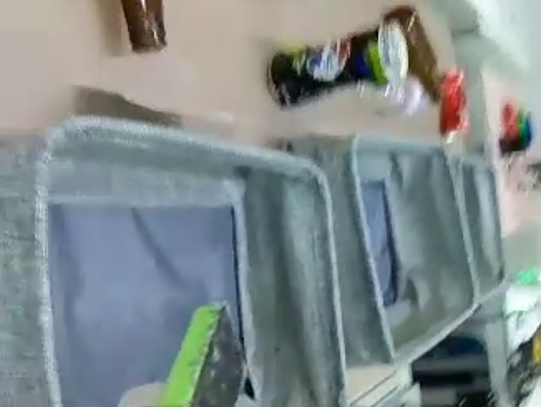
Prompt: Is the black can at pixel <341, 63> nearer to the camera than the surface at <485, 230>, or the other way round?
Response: the black can at pixel <341, 63>

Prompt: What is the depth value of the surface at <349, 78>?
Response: about 55.5 cm

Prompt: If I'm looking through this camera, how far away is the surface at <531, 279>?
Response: about 250.0 cm

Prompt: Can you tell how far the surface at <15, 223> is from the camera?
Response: about 27.3 cm

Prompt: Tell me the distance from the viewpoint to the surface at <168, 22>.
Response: about 46.6 cm

